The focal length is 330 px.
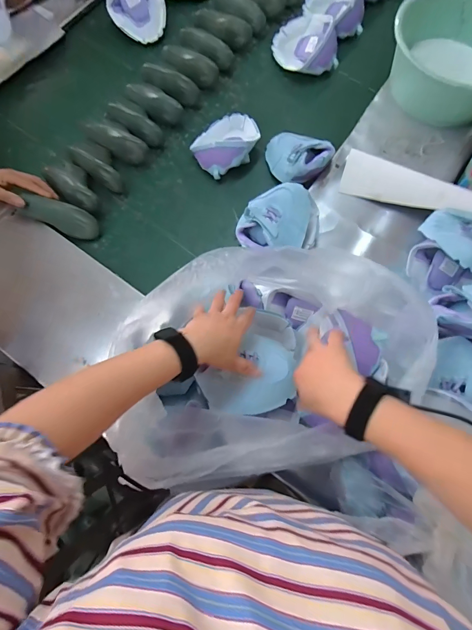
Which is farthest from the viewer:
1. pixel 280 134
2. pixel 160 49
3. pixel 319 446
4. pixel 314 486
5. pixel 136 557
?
pixel 160 49

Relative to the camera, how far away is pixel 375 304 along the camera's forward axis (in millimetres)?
514

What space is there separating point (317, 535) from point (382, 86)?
95.4 cm

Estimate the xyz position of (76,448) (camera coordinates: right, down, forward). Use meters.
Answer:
(-0.156, 0.130, 0.317)

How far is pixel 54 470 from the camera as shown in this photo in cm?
26.0

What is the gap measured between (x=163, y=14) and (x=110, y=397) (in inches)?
38.81

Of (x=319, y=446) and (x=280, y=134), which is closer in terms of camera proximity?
(x=319, y=446)

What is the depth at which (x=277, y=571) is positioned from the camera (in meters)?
0.20

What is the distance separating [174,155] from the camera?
2.548 feet

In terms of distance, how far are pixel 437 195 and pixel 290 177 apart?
299 mm

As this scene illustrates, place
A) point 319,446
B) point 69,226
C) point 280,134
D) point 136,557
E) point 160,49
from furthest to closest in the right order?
point 160,49 > point 280,134 > point 69,226 > point 319,446 > point 136,557

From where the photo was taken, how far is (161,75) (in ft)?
2.61

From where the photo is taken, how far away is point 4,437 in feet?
0.85

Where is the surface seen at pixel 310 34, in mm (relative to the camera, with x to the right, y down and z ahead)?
(185, -697, 809)

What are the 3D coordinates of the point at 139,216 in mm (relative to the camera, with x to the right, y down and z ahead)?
(-216, -220, 728)

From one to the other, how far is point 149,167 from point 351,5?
64.5 cm

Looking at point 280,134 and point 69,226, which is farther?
point 280,134

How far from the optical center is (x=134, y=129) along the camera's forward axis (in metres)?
0.74

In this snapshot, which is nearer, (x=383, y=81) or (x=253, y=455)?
(x=253, y=455)

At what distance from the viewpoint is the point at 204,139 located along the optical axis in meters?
0.76

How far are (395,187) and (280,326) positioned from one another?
39.5 centimetres

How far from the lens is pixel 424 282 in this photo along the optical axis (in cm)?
61.7

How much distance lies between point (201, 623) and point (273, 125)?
2.856 ft
